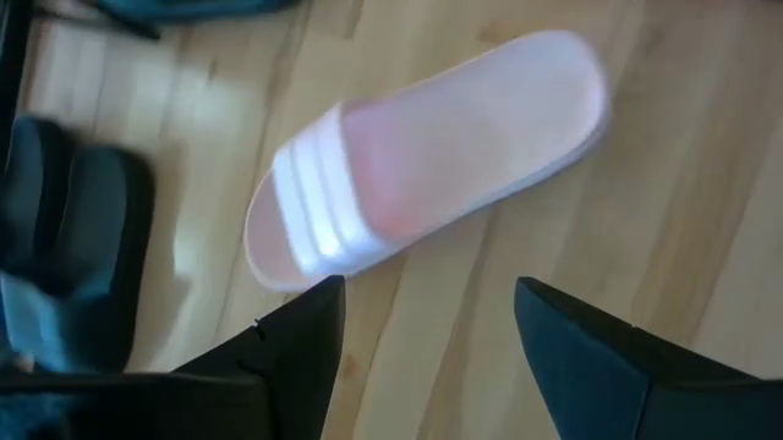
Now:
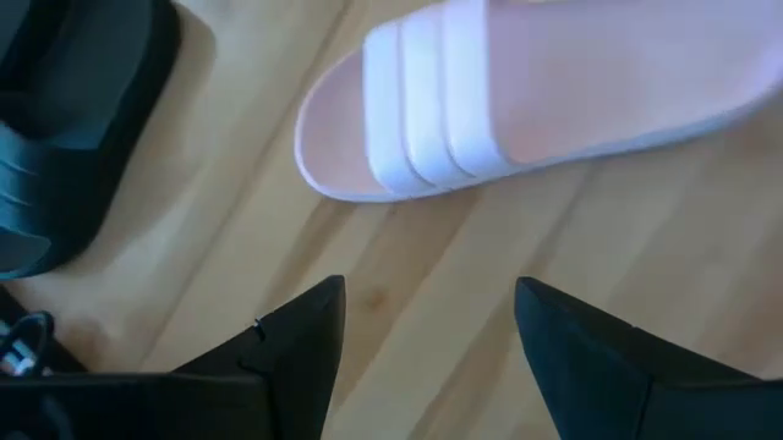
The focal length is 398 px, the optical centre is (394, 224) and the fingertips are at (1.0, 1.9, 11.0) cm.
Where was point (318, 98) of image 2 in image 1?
[254, 214]
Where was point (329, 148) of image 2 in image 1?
[271, 253]
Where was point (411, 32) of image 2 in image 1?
[300, 150]
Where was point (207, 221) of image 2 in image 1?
[206, 327]
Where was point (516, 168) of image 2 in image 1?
[409, 240]
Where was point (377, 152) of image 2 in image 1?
[299, 252]
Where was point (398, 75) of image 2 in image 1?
[298, 187]
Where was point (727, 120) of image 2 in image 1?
[583, 149]
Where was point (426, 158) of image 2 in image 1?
[331, 250]
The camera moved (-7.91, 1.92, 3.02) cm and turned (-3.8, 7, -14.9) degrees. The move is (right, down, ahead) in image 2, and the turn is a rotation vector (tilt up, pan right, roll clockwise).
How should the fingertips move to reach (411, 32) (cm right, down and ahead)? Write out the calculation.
Match in image 1: (300, 150)
Lens distortion: small
Corrected for the turn = (300, 150) rotated by (3.8, -7, 14.9) degrees = (273, 90)
Parallax in x = 273 - 411 = -138 px
Pixels from centre = 273 - 394 = -121 px
Depth = (focal length * move right - pixels from centre * move ahead) / parallax = (398 * (-7.91) - (-121) * 3.02) / (-138) = (-3148.18 - (-365.42)) / (-138) = -2782.76 / (-138) = 20.2 cm
Right of the camera = (x - centre x) * depth / focal length = (411 - 394) * 20.2 / 398 = 0.9 cm
Down from the camera = (y - centre y) * depth / focal length = (32 - 224) * 20.2 / 398 = -9.7 cm
Offset = (right, down, depth) - fingertips = (0.9, -9.7, 20.2) - (1.0, 1.9, 11.0) = (-0.1, -11.6, 9.2) cm
Between the fingers? no
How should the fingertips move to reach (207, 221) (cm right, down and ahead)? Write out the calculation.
Match in image 1: (206, 327)
Lens distortion: small
Corrected for the turn = (206, 327) rotated by (3.8, -7, 14.9) degrees = (127, 245)
Parallax in x = 127 - 207 = -80 px
Pixels from centre = 127 - 394 = -267 px
Depth = (focal length * move right - pixels from centre * move ahead) / parallax = (398 * (-7.91) - (-267) * 3.02) / (-80) = (-3148.18 - (-806.34)) / (-80) = -2341.84 / (-80) = 29.3 cm
Right of the camera ~ -13.9 cm
Down from the camera ~ -0.2 cm
Offset = (right, down, depth) - fingertips = (-13.9, -0.2, 29.3) - (1.0, 1.9, 11.0) = (-14.9, -2.1, 18.3) cm
Between the fingers? no
